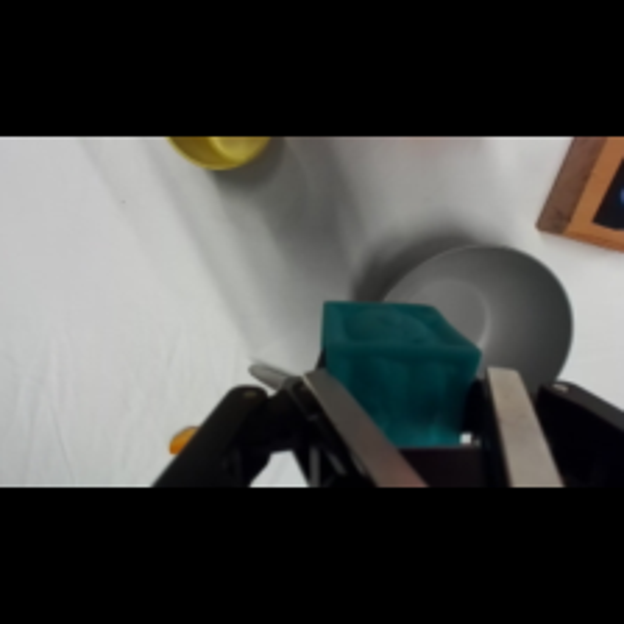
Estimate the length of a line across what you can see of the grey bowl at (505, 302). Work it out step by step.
Physical span ~ 14.2 cm
Edges: (435, 259), (567, 357)
Span in the image = sqrt((567 - 435)**2 + (357 - 259)**2) = 164 px
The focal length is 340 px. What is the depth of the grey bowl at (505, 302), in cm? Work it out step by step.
Depth = focal length * physical span / span in the image = 340 * 14.2 / 164 = 29.4 cm
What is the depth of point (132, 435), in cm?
38.2
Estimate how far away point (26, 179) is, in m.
0.305
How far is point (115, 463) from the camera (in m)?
0.392
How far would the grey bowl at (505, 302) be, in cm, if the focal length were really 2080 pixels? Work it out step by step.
Depth = focal length * physical span / span in the image = 2080 * 14.2 / 164 = 180.1 cm
